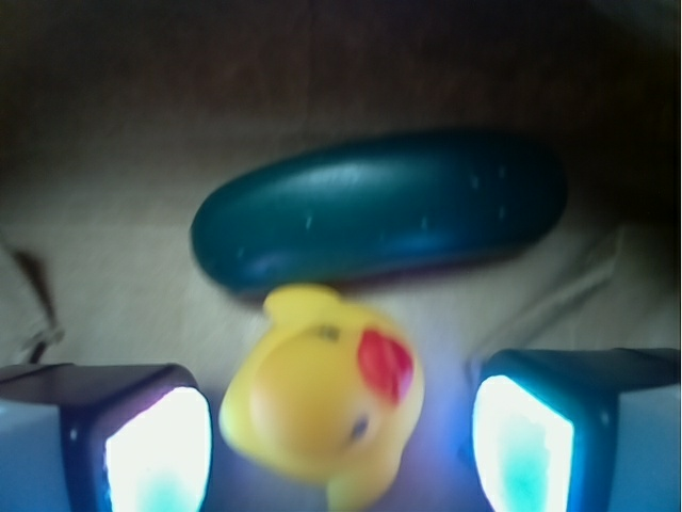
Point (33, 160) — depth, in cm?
7.9 cm.
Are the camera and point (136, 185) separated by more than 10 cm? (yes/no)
No.
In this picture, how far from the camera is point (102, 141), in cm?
7.9 cm.
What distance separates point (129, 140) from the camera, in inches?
3.1 in.
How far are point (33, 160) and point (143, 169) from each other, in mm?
28 mm.
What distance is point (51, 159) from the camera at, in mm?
79 mm.
